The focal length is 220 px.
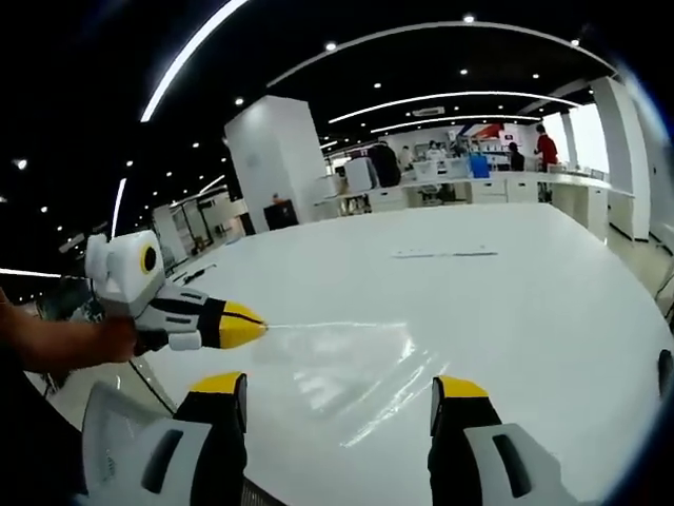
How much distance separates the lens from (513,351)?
0.716 ft

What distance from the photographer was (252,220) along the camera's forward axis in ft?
9.49

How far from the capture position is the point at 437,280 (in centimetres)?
43.4

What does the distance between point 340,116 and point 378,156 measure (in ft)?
8.13

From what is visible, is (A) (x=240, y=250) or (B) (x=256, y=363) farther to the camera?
(A) (x=240, y=250)

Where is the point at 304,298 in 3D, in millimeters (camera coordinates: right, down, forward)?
(-75, 60, 519)

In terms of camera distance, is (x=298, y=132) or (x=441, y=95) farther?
(x=441, y=95)

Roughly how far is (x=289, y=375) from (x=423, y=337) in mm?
211

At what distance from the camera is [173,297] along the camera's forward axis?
19.4 cm

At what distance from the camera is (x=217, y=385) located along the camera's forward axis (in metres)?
0.08

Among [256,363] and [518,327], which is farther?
[256,363]

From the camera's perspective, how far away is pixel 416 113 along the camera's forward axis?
4179 millimetres

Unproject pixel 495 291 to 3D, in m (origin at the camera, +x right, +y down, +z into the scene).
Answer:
(0.295, 0.034, 0.339)

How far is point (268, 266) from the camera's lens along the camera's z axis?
83.3cm

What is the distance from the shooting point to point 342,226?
1.10 metres

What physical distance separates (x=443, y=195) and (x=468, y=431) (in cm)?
447.0

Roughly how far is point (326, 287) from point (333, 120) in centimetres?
471.5

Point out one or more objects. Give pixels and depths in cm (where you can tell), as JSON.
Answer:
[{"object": "white table", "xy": [506, 306], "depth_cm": 29.6}, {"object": "thin strip", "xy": [442, 254], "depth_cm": 53.3}, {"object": "clear plastic zip bag", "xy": [353, 364]}]
